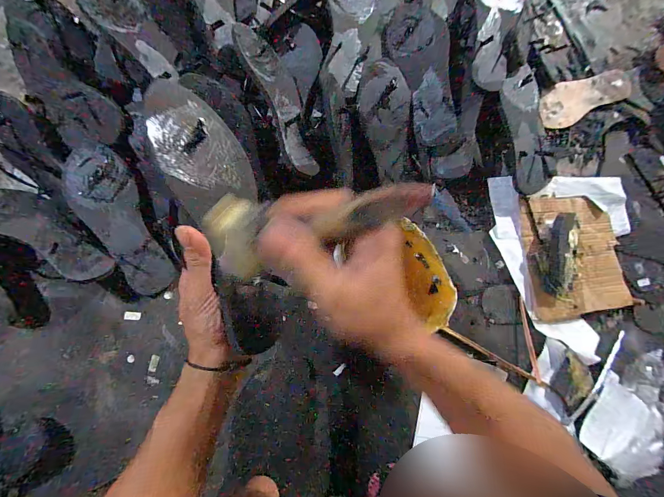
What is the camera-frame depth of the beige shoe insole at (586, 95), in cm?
64.5
